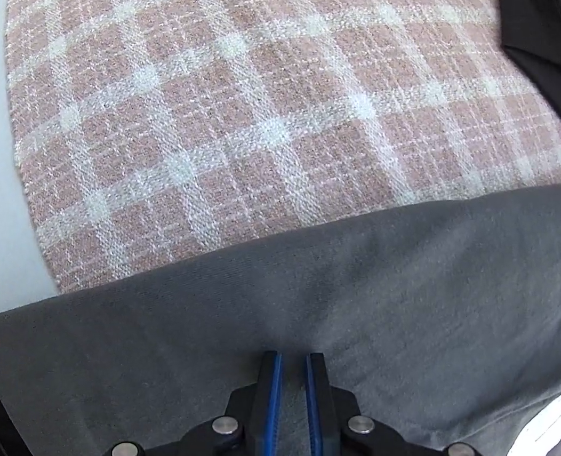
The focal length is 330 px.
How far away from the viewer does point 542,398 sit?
0.111m

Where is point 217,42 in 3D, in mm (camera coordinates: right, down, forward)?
(-25, -74, 113)

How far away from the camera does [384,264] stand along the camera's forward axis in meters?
0.099

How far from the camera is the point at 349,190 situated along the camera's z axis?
0.118 m

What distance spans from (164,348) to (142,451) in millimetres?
40

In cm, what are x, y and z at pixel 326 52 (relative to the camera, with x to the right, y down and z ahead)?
(1.7, -7.1, 11.7)

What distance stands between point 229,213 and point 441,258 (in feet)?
0.246

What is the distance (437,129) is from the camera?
0.399 feet

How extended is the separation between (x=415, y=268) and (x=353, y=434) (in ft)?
0.194

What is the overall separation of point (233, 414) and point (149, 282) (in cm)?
4.7

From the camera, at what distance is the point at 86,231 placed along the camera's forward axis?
108 mm

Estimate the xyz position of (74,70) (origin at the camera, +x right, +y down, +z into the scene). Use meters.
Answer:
(-0.086, -0.071, 0.107)

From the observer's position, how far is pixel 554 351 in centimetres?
11.0

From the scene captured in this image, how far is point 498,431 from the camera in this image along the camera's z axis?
109 mm

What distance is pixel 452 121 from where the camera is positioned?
0.122 meters

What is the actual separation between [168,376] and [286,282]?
0.049 metres

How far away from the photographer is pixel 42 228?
106 millimetres

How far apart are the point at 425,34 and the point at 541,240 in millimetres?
105
